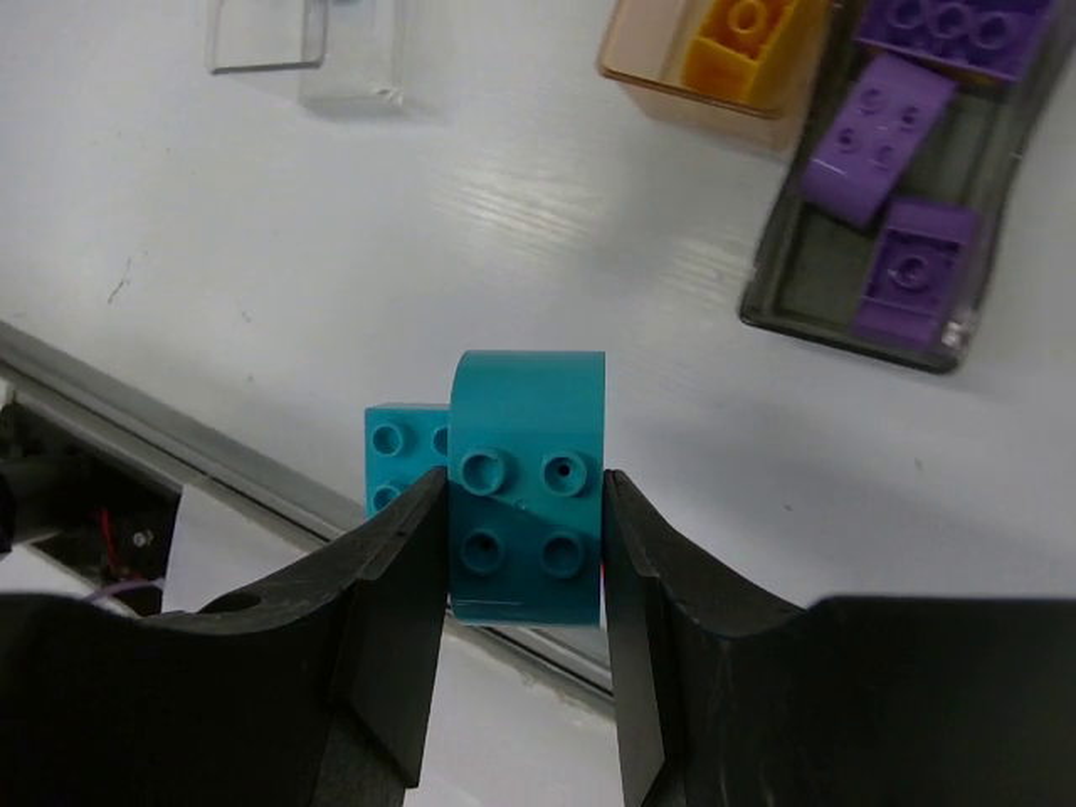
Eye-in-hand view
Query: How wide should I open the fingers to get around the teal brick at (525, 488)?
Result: ~1.2in
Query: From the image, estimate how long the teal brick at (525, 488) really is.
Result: ~2.2in
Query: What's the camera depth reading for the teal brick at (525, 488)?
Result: ~5.1in
